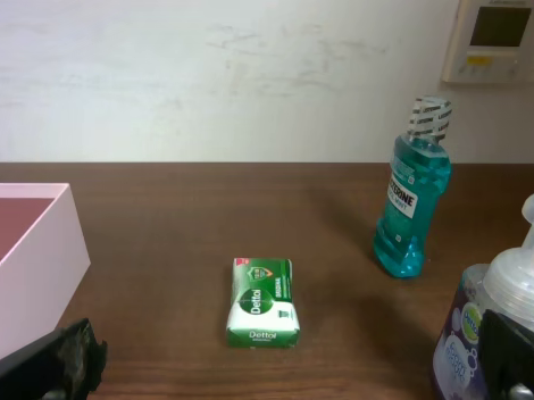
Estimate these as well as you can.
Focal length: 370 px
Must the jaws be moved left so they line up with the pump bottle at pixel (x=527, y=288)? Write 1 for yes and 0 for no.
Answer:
0
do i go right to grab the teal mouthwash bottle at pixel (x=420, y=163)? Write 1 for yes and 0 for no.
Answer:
1
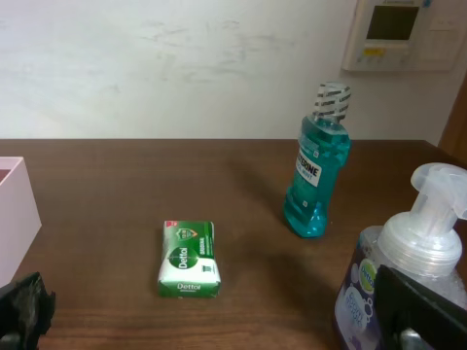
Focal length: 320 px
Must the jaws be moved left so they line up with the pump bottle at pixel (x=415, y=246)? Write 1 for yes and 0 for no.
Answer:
0
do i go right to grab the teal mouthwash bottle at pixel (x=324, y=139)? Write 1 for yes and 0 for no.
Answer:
1
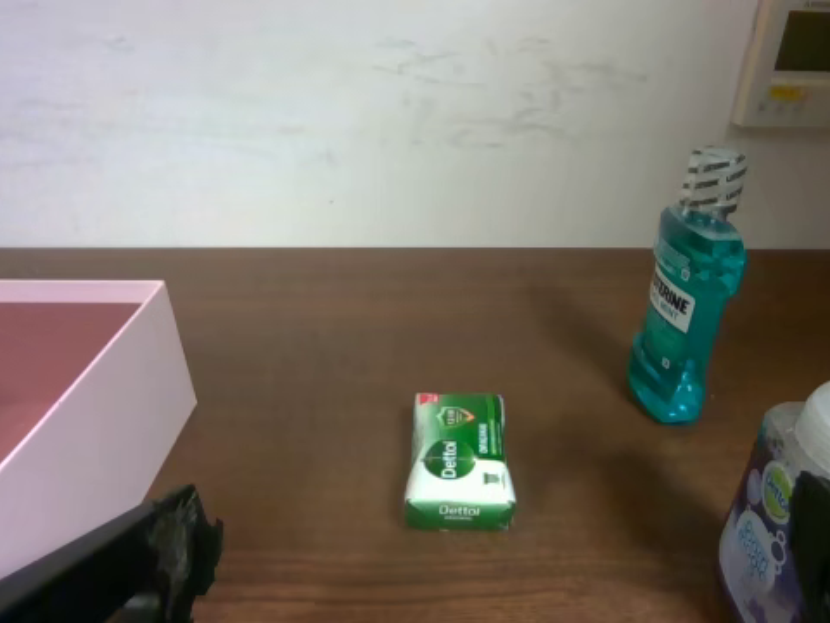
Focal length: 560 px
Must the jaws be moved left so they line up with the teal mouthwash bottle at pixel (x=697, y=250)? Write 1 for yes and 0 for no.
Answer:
0
